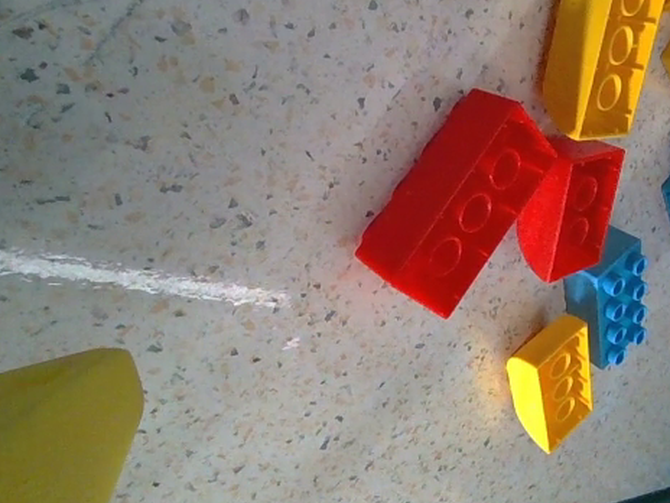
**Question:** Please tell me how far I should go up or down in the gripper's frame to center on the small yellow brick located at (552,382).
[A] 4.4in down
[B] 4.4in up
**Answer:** [A] 4.4in down

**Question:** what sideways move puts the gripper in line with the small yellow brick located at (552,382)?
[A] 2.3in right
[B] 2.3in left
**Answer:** [A] 2.3in right

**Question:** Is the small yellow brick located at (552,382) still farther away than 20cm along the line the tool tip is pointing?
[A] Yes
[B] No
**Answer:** [B] No

